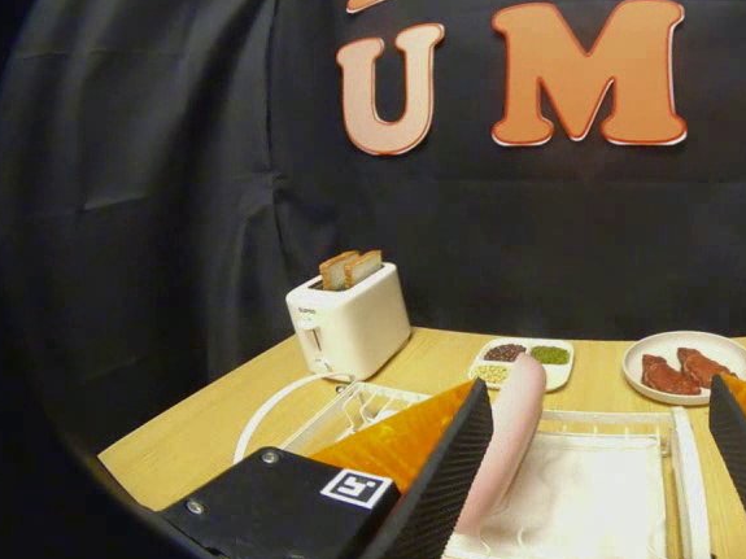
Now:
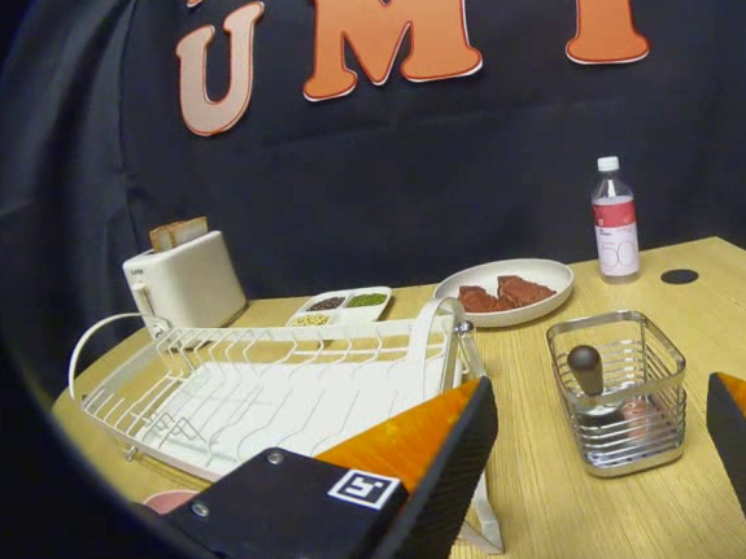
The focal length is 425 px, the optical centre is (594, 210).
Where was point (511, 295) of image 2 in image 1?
[694, 371]
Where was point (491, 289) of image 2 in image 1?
[673, 362]
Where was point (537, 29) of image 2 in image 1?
[741, 102]
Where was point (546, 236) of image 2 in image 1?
[723, 310]
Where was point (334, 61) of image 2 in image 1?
[528, 107]
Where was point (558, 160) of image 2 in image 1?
[745, 238]
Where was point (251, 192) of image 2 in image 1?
[421, 221]
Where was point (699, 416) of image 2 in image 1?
out of view
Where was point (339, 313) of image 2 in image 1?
[522, 367]
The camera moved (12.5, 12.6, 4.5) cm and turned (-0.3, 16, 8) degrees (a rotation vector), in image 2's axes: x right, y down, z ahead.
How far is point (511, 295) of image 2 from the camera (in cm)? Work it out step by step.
Match in image 1: (694, 371)
Lens distortion: too large to triangulate
Estimated depth ≈ 51.8 cm
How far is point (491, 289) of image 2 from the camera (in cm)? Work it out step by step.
Match in image 1: (673, 362)
Lens distortion: too large to triangulate
Estimated depth ≈ 56.9 cm
